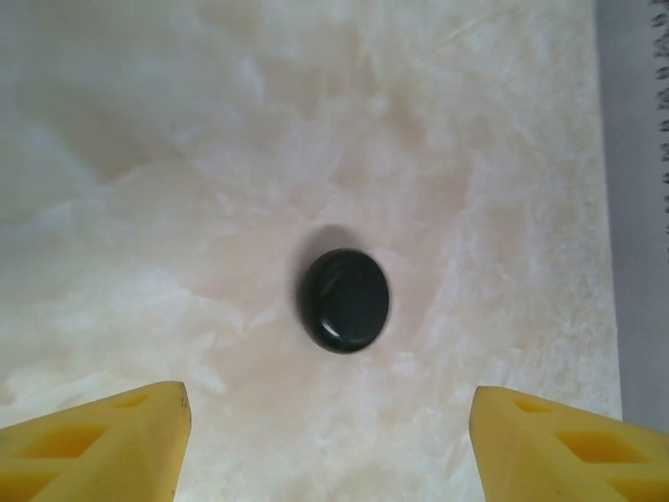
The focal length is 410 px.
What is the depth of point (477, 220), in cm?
28.7
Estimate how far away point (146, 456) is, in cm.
7.3
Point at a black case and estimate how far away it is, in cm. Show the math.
Position in the image: (345, 300)
Opposite edges: (344, 249), (344, 354)
Size in pixels = 354 - 249 = 105 px
Actual size ≈ 4.8 cm
Depth = focal length × actual size / size in pixels = 410 × 4.8 / 105 = 18.7 cm
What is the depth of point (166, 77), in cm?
15.7
